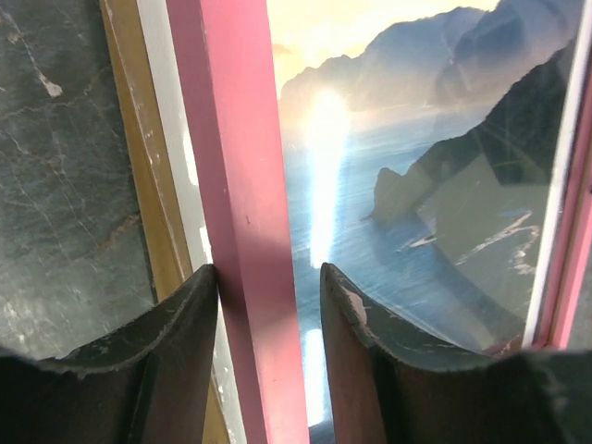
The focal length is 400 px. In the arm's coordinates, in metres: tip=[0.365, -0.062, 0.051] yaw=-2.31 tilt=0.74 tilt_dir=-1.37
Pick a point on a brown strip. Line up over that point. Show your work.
Brown strip: at (136, 157)
Spot straight below the gripper: (268, 273)
Offset right in the image: about -0.036 m
Offset up in the image: about 0.041 m
Image right, in the arm's axes = (cos(yaw), sin(yaw)) = (cos(-2.31), sin(-2.31)) = (-0.674, -0.739)
Image up, in the arm's axes = (-sin(yaw), cos(yaw)) = (0.739, -0.674)
Move = offset right * image right + offset up * image up = -0.036 * (-0.674, -0.739) + 0.041 * (0.739, -0.674) = (0.055, -0.001) m
Target = tip + move = (0.365, -0.062) + (0.055, -0.001) = (0.420, -0.063) m
Length of the move = sqrt(0.055^2 + (-0.001)^2) = 0.055 m
Already lined up (within 0.02 m)? 0.055 >= 0.02, so no
